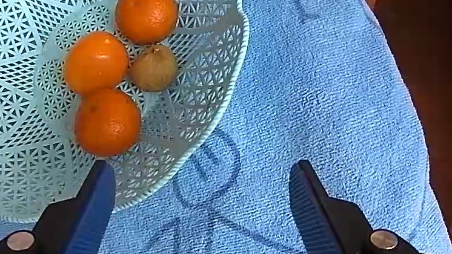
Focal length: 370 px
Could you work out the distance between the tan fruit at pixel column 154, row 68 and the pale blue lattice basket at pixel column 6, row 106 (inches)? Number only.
4.6
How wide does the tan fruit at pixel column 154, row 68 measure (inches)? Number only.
1.1
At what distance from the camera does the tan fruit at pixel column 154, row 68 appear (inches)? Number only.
8.3
